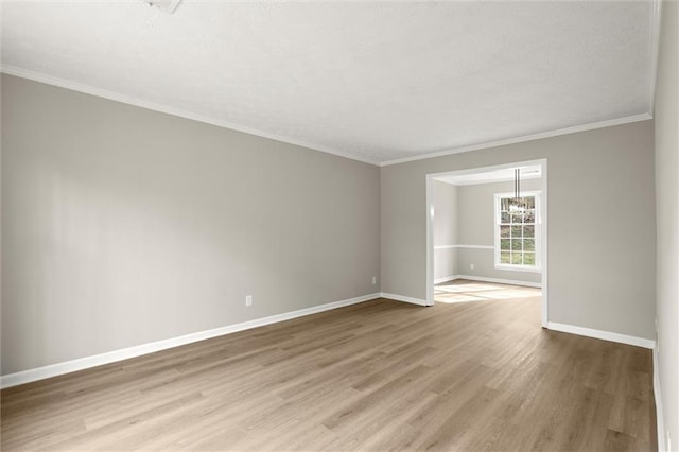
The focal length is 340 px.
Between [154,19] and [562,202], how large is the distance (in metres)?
4.63

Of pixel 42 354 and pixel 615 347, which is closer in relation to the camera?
pixel 42 354

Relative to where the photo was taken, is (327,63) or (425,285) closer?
(327,63)

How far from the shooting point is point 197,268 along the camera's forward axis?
3855mm

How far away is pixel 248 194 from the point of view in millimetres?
4352

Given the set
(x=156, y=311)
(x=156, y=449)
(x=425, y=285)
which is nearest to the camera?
(x=156, y=449)

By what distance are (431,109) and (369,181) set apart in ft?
8.56

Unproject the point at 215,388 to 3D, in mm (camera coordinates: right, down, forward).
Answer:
(-995, 1311, 2746)

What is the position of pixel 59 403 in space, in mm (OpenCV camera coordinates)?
(-2051, 1304, 2502)

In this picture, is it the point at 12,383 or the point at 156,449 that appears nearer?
the point at 156,449

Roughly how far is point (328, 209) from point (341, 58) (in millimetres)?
3010

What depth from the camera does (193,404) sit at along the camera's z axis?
2502 mm

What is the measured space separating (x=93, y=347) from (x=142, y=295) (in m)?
0.58

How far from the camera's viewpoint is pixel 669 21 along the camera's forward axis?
149 cm

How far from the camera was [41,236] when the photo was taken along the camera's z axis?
9.43 ft

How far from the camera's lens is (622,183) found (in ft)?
12.7

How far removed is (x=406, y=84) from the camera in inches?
118

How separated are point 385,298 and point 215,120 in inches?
161

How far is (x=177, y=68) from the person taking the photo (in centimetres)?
275

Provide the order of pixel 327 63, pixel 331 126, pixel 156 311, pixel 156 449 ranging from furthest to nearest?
pixel 331 126 → pixel 156 311 → pixel 327 63 → pixel 156 449

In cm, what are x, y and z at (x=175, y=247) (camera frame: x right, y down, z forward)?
(-177, 23, 368)

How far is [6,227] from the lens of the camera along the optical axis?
8.89ft

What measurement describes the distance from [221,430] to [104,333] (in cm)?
178
